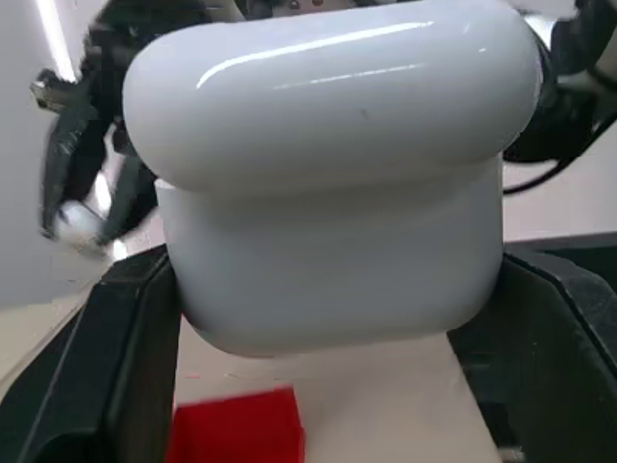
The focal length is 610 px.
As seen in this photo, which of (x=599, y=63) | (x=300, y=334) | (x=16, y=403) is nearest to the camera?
(x=16, y=403)

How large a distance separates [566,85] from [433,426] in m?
0.196

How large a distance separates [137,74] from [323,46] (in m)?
0.022

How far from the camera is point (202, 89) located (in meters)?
0.068

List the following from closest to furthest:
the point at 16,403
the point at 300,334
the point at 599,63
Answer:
the point at 16,403, the point at 300,334, the point at 599,63

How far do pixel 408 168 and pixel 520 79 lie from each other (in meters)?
0.016

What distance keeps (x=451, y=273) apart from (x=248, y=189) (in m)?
0.032

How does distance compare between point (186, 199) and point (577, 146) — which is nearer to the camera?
point (186, 199)

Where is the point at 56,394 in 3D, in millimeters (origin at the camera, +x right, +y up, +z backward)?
(-26, -17, -60)

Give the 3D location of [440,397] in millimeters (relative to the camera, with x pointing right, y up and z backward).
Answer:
(75, -95, -348)

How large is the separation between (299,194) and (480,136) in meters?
0.024

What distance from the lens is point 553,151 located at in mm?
358

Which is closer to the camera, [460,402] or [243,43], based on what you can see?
[243,43]

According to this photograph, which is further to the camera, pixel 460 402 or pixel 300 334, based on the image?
pixel 460 402

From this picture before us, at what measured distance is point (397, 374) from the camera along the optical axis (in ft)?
1.255

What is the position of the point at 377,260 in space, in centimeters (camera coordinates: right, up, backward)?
(1.0, -0.4, -8.6)

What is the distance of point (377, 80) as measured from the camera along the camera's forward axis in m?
0.068

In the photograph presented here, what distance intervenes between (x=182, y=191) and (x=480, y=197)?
0.133 ft

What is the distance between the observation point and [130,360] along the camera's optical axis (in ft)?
0.215

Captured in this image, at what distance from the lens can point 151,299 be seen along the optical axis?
8.0cm

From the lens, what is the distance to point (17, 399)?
61mm

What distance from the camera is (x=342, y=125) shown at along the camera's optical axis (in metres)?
0.070

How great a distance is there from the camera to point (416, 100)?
0.227ft
